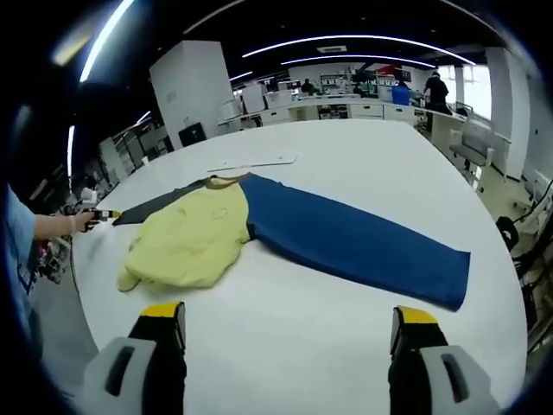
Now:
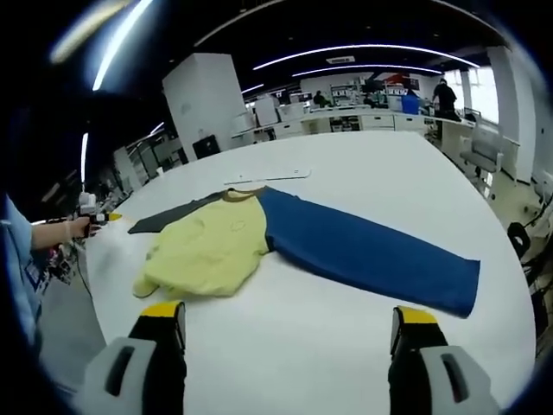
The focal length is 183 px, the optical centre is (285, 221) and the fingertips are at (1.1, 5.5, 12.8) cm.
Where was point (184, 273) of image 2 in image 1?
[166, 264]
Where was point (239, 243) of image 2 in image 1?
[221, 231]
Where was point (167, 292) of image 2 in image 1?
[148, 285]
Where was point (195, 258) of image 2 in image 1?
[177, 249]
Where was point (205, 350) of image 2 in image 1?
[193, 343]
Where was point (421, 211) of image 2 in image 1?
[410, 200]
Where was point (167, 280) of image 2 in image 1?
[148, 273]
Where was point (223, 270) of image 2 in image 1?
[204, 260]
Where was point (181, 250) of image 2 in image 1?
[162, 240]
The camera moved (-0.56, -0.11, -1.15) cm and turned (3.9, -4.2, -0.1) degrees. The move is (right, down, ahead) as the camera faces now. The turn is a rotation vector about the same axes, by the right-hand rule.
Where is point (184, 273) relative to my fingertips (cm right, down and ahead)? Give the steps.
Match in image 1: (166, 264)
Lens distortion: too large to triangulate
Depth by eye ≈ 22.3 cm
Right of the camera ≈ -14.3 cm
Down from the camera ≈ 7.4 cm
From the fingertips = (right, down, depth) - fingertips = (-14.3, 7.4, 22.3) - (1.1, 5.5, 12.8) = (-15.4, 1.9, 9.5) cm
Would closing now pinch that exact spot? no
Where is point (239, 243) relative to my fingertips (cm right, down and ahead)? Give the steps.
Match in image 1: (221, 231)
Lens distortion: small
Corrected for the turn = (221, 231) rotated by (-3.9, 4.2, 0.1) degrees = (235, 243)
Parallax in x = 235 - 239 = -4 px, too small to triangulate
Depth by eye ≈ 28.8 cm
Right of the camera ≈ -7.4 cm
Down from the camera ≈ 3.6 cm
From the fingertips = (right, down, depth) - fingertips = (-7.4, 3.6, 28.8) - (1.1, 5.5, 12.8) = (-8.5, -1.9, 16.0) cm
Would closing now pinch that exact spot? no
